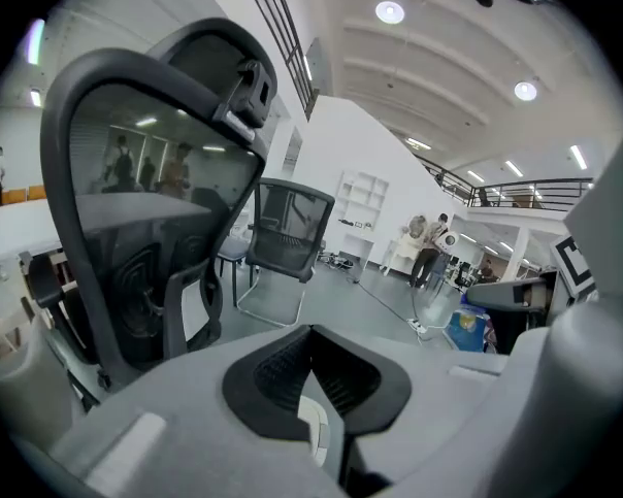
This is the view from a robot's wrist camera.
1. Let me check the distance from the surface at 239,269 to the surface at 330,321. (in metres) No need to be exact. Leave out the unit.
1.14
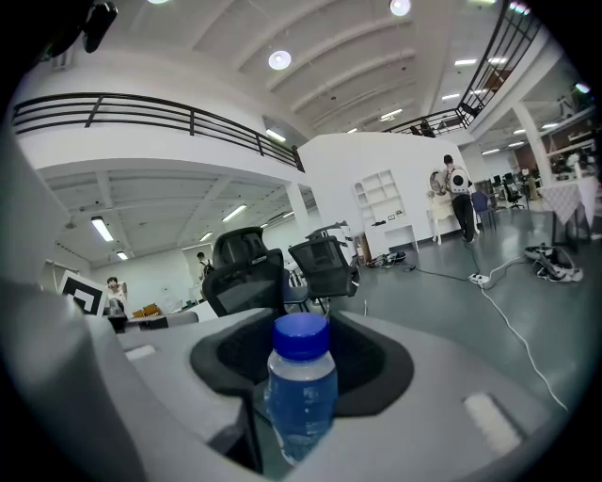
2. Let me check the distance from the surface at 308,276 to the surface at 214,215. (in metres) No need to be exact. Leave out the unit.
3.85
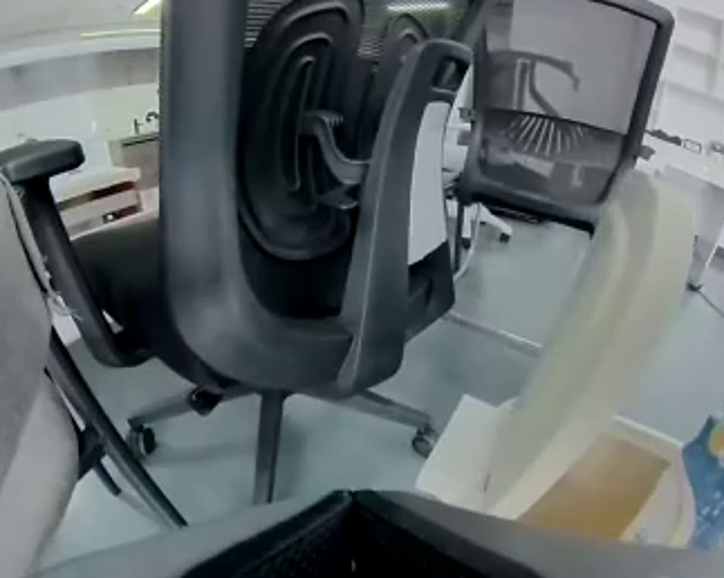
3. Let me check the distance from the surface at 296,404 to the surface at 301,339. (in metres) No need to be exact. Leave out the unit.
0.54
